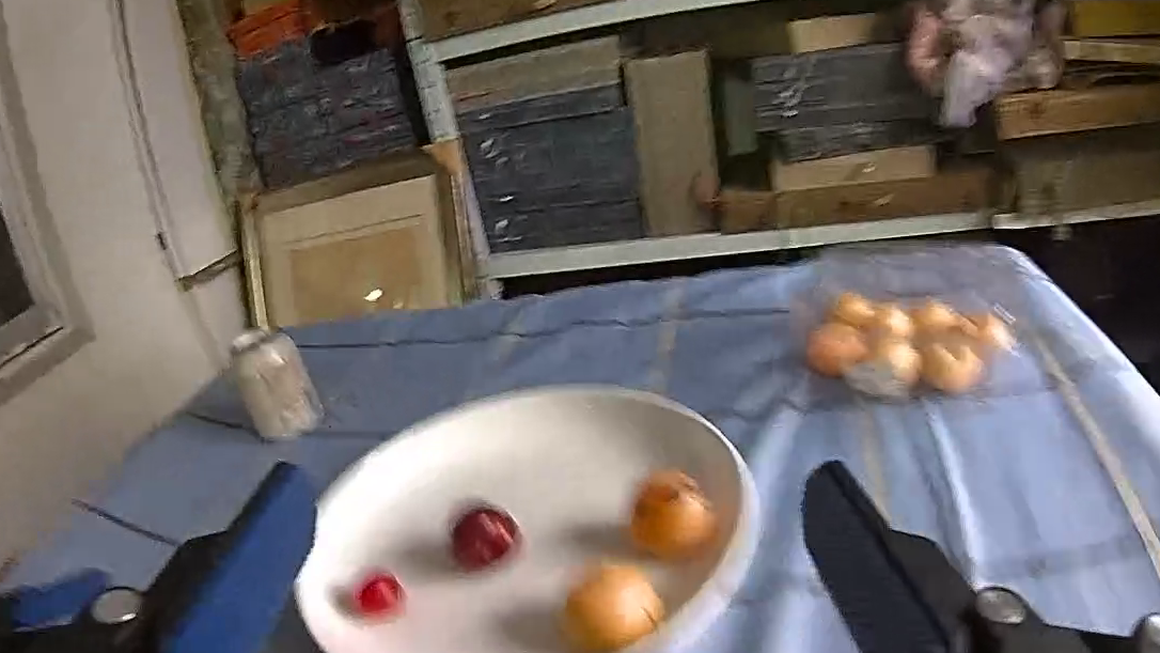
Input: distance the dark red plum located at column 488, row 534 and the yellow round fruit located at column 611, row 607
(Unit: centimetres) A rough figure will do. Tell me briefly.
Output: Somewhere around 9 cm.
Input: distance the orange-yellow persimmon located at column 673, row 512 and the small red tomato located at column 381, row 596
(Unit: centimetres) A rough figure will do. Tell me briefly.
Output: Somewhere around 16 cm.
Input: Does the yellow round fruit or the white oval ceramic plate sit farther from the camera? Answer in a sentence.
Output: My answer is the white oval ceramic plate.
